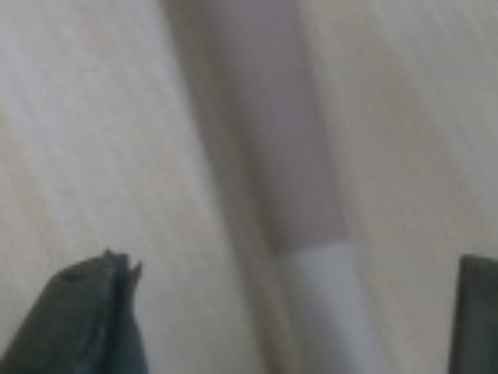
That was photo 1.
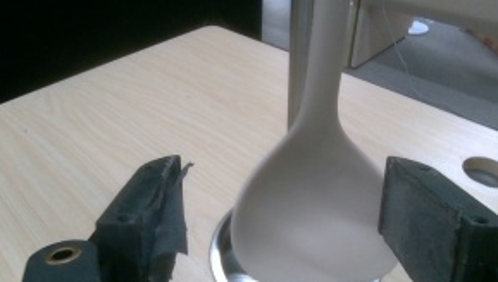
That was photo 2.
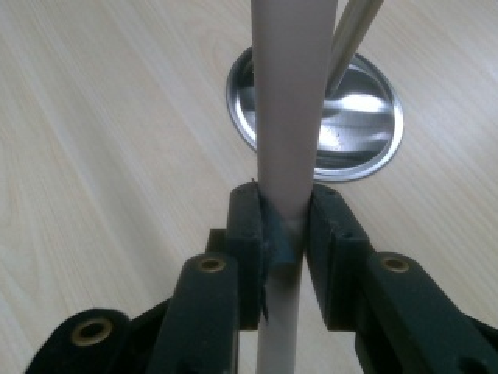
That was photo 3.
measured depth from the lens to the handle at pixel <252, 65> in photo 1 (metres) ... 0.16
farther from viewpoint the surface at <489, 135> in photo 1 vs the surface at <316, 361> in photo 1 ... surface at <489, 135> in photo 1
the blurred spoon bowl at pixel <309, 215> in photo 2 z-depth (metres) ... 0.19
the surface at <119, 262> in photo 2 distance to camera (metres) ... 0.07
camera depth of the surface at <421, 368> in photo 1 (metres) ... 0.15
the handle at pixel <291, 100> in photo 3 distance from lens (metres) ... 0.07
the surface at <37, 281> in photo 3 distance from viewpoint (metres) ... 0.19
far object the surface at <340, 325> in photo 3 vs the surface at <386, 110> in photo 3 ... surface at <386, 110> in photo 3
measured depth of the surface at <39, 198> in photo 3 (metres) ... 0.21
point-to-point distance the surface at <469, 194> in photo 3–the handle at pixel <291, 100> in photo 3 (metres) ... 0.25
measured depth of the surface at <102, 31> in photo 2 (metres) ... 1.06
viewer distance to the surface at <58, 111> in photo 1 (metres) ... 0.15
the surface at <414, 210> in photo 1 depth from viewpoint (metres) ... 0.16
